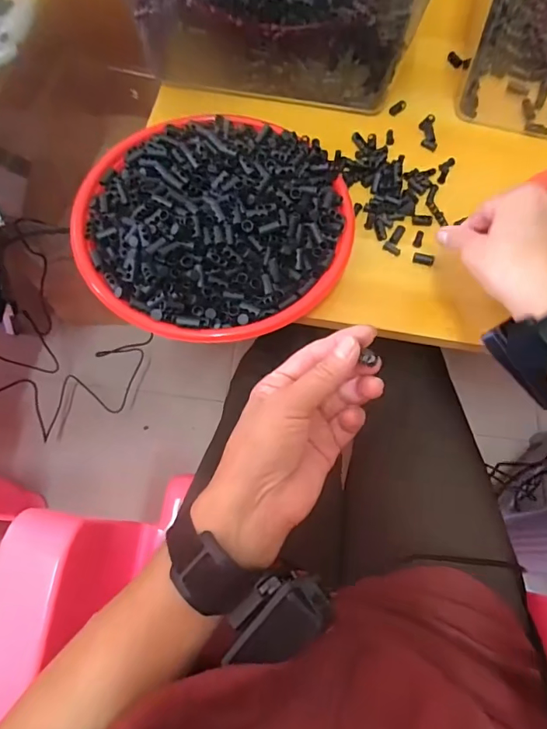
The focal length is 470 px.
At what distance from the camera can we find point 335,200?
416mm

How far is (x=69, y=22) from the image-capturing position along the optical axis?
2.150 feet

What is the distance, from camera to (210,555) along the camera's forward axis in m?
0.257

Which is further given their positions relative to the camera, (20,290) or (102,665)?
(20,290)

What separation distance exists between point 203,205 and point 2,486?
60.0 cm

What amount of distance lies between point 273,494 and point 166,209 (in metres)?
0.254

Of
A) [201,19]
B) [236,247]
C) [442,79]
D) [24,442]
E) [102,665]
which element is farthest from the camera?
[24,442]

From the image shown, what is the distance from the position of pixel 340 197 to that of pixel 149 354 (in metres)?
0.588

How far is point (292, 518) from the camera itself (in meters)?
0.270

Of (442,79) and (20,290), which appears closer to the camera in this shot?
(442,79)

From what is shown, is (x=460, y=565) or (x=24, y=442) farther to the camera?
(x=24, y=442)

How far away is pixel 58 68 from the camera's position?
0.688 metres

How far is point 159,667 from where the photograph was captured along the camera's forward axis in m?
0.267

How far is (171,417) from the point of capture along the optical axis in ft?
2.956

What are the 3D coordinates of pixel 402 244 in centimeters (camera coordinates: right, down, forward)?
(12.0, -11.2, 44.1)

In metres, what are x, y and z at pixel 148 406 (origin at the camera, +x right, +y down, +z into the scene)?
(-0.237, 0.079, 0.899)

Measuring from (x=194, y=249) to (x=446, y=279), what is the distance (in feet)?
0.734

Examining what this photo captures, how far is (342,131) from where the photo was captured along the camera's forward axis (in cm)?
49.1

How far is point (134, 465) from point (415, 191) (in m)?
0.683

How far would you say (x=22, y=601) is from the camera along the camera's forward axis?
0.347 metres

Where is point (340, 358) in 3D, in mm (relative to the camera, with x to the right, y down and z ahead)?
(40, -3, 281)

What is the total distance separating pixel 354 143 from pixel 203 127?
0.156m

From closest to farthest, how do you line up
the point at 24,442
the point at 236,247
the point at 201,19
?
the point at 236,247
the point at 201,19
the point at 24,442
